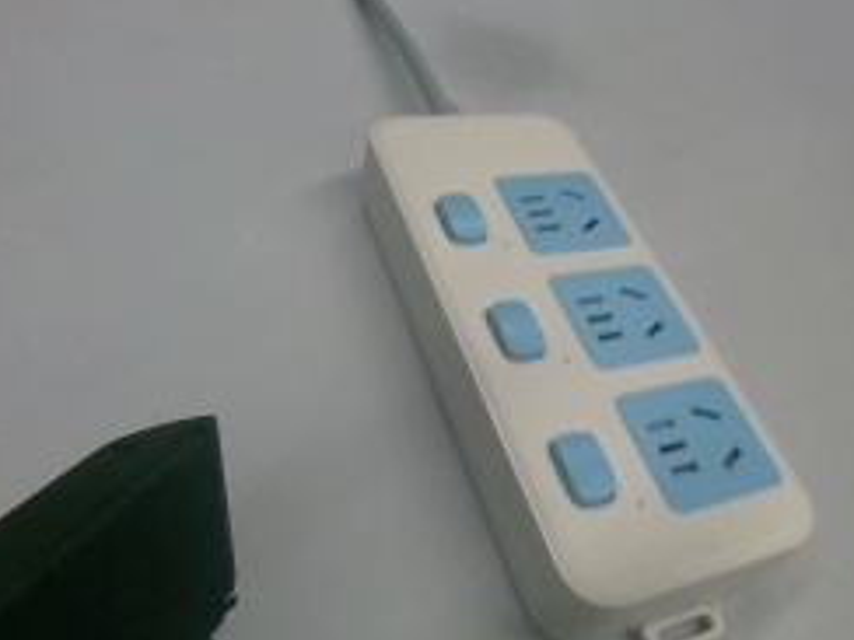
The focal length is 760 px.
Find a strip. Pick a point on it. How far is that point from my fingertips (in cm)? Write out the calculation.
Where the fingertips would meet: at (593, 442), depth ~ 11.4 cm
Strip: at (593, 375), depth ~ 19.5 cm
Forward = object depth - fingertip depth = 19.5 - 11.4 = 8.1 cm
Right of the fingertips ~ 0.7 cm
Down from the fingertips ~ -1.2 cm
Straight-line distance = sqrt(forward**2 + right**2 + down**2) = sqrt(8.1**2 + 0.7**2 + (-1.2)**2) = 8.2 cm
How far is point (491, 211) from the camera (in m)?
0.224
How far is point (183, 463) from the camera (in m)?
0.079
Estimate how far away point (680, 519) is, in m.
0.175
